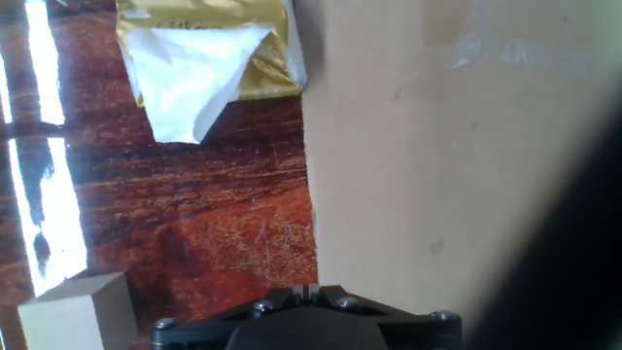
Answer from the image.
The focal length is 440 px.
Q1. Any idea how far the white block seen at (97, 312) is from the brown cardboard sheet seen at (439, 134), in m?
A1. 0.310 metres

